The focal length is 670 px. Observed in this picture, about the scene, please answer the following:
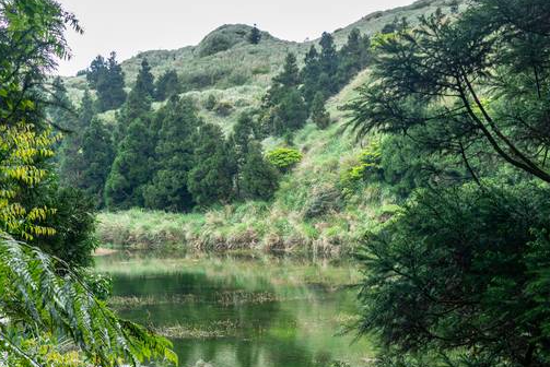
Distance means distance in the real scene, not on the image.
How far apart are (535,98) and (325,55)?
30.0 metres

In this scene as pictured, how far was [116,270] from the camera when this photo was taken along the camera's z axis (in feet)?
57.5

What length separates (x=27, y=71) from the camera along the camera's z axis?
211 cm

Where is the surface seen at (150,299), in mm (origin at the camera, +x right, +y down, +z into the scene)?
(-2491, 2334, 13153)

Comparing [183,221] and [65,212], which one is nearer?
[65,212]

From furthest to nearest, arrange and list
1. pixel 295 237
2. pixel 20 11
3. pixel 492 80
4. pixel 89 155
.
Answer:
pixel 89 155
pixel 295 237
pixel 492 80
pixel 20 11

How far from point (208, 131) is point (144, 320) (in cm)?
1617

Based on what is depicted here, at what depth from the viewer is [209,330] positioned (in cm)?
1068

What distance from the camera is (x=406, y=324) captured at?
3.67 m

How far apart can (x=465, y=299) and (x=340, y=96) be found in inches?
1114

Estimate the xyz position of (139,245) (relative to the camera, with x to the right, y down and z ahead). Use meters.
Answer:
(-4.96, 2.26, 24.09)

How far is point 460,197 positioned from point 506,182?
0.86 meters

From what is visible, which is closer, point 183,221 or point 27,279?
point 27,279

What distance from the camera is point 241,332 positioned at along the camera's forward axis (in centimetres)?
1060

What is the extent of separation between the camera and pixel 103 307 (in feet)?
13.0

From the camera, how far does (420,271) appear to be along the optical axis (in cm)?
353

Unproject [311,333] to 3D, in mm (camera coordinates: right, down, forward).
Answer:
(542, 2336, 10497)

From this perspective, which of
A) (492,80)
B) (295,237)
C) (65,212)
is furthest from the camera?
(295,237)

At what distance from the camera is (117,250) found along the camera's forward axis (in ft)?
75.1

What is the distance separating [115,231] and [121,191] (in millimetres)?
3322

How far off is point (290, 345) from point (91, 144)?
20451 mm

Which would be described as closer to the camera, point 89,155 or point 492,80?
point 492,80

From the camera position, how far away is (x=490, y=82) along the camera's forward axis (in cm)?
431
